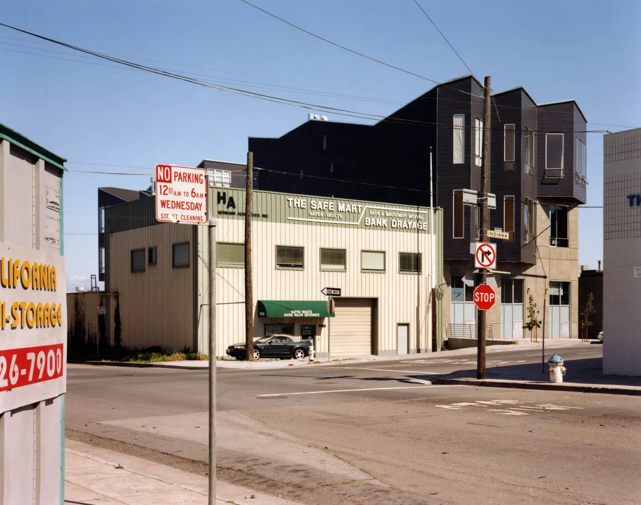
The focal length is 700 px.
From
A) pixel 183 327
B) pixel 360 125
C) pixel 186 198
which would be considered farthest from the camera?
pixel 360 125

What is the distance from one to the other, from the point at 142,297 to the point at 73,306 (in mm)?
9012

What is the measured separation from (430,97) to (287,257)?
51.3ft

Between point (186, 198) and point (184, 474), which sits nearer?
point (186, 198)

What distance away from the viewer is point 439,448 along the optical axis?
1022 cm

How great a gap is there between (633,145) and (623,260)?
3.32m

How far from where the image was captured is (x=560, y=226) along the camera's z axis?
49438 mm

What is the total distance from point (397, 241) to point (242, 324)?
37.3 feet

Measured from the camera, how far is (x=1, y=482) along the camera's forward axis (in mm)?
4762

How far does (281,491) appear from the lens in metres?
8.00

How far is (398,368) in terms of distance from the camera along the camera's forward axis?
90.4 feet

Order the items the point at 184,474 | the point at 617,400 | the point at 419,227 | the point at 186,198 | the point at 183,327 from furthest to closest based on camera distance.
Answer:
the point at 419,227 → the point at 183,327 → the point at 617,400 → the point at 184,474 → the point at 186,198

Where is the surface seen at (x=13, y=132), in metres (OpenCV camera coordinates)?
(-2.13, -0.83, 4.87)

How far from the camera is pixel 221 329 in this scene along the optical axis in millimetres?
35312

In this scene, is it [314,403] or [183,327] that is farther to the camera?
[183,327]

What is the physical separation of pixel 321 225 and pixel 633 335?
70.7 ft

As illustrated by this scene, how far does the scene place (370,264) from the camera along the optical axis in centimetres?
4112

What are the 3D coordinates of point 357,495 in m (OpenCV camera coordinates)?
(0.41, 2.68, 7.73)

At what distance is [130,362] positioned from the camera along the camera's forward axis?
35031 mm

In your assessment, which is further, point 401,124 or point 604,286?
point 401,124

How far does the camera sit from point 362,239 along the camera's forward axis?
133ft

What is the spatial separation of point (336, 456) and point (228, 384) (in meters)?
11.0

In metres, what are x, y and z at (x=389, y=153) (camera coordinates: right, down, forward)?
(4.98, -7.13, 50.34)
